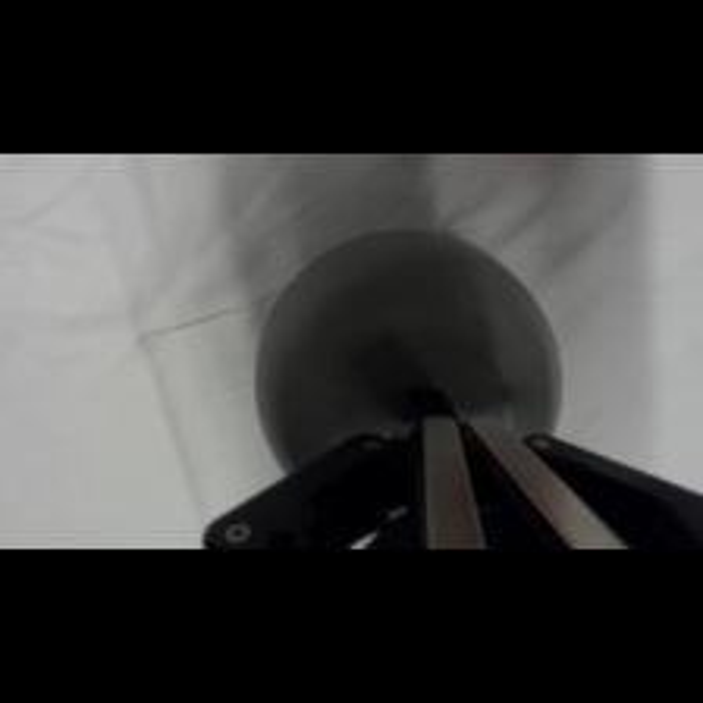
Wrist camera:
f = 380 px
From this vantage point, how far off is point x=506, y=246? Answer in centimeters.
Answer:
21.5
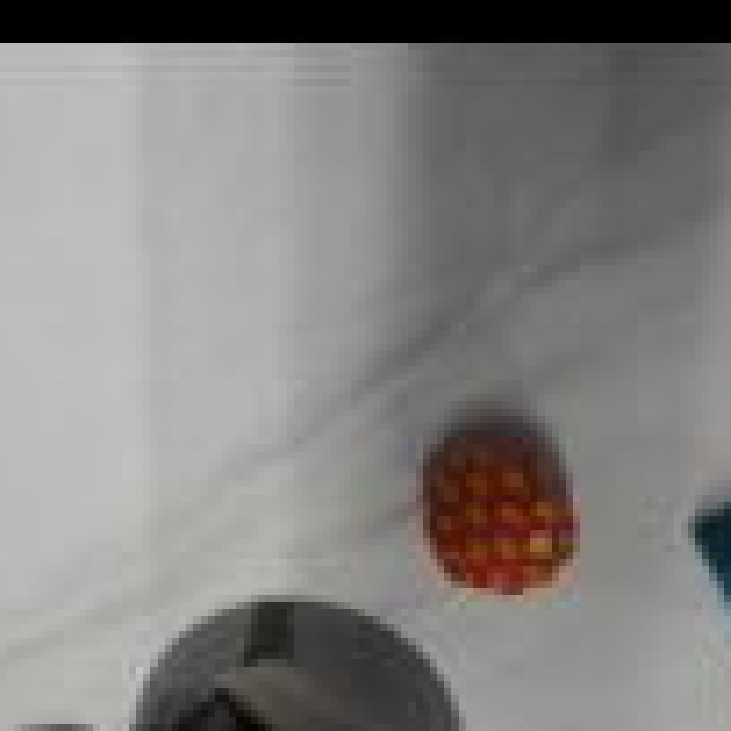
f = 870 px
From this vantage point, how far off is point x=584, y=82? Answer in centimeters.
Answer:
37.9
